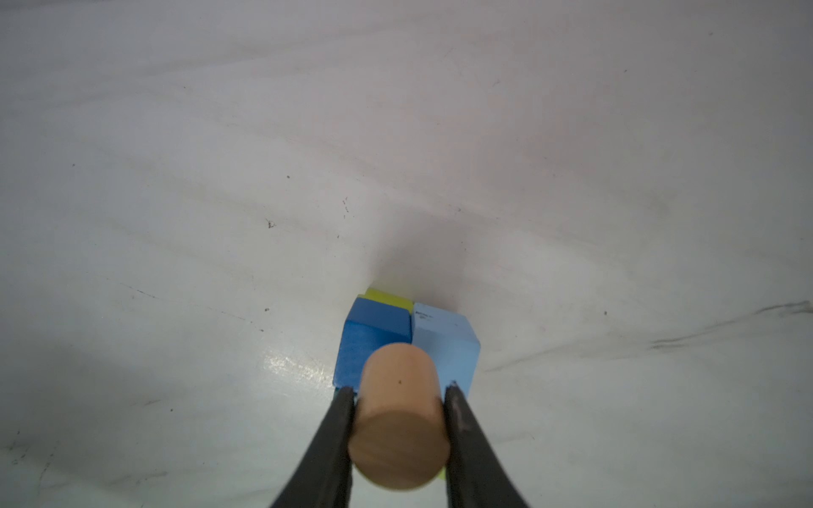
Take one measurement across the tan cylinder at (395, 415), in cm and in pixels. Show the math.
Physical size ≈ 2.5 cm
Opposite edges: (356, 407), (444, 425)
Size in pixels = √((444 - 356)² + (425 - 407)²) = 90 px
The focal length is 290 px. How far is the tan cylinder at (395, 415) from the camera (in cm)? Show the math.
Depth = focal length · physical size / size in pixels = 290 · 2.5 / 90 = 8.1 cm
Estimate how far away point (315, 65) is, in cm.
16.8
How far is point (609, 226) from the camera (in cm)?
17.2
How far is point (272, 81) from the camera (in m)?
0.169
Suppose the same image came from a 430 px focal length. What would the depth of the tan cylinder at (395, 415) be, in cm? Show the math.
Depth = focal length · physical size / size in pixels = 430 · 2.5 / 90 = 11.9 cm
